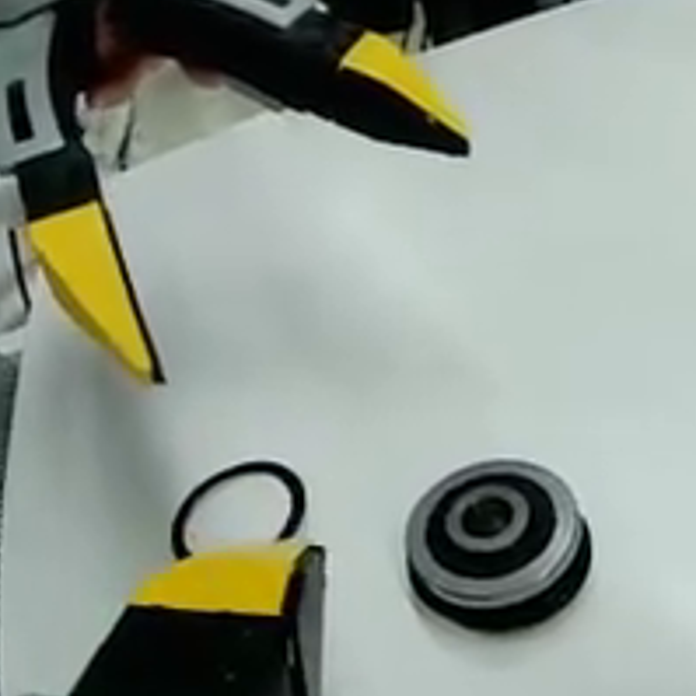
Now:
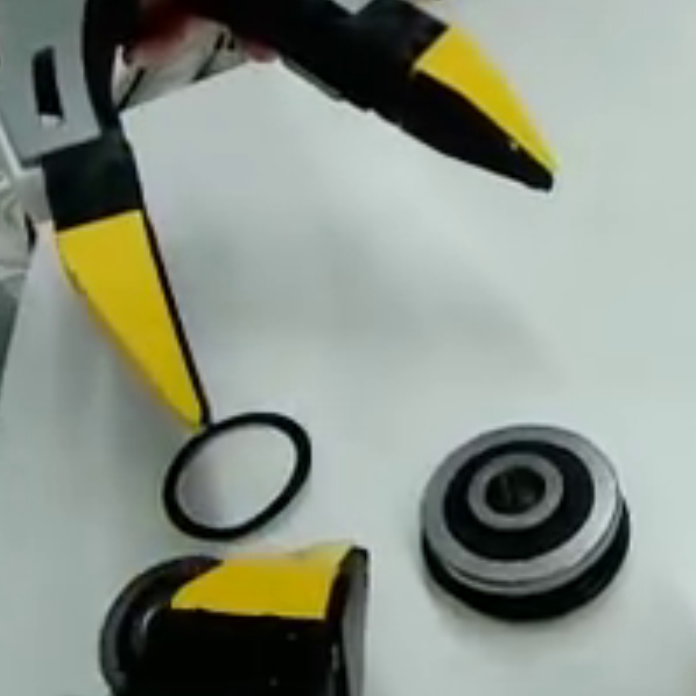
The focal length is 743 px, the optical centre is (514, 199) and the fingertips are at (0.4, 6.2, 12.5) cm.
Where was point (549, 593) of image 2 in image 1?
[520, 605]
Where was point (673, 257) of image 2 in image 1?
[626, 294]
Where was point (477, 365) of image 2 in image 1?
[443, 400]
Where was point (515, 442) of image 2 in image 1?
[488, 475]
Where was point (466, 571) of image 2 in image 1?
[447, 589]
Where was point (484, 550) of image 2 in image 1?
[461, 570]
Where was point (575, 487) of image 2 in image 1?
[539, 513]
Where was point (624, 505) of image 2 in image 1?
[584, 527]
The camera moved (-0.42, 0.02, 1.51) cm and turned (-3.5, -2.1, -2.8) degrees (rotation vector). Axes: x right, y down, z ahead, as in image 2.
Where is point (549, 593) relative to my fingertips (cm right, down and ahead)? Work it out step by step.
In image 1: (520, 605)
Lens distortion: too large to triangulate
Depth ~ 13.1 cm
Right of the camera ~ 0.7 cm
Down from the camera ~ 7.8 cm
From the fingertips = (right, down, depth) - fingertips = (0.7, 7.8, 13.1) - (0.4, 6.2, 12.5) = (0.3, 1.6, 0.6) cm
If I closed now, would that point be between the fingertips? maybe
